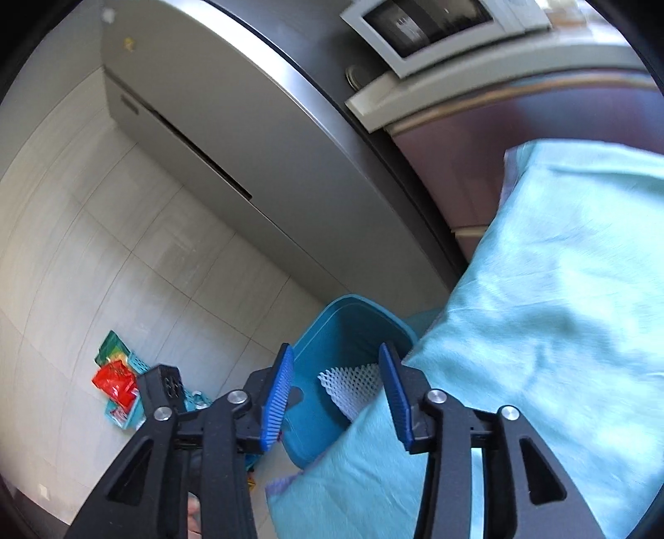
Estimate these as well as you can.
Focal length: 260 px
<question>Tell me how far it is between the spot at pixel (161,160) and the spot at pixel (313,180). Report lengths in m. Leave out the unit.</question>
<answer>0.896</answer>
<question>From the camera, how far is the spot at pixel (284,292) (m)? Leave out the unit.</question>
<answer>1.437</answer>
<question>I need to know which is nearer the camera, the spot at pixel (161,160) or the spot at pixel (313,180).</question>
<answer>spot at pixel (313,180)</answer>
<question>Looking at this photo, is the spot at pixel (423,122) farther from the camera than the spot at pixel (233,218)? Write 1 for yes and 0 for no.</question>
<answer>0</answer>
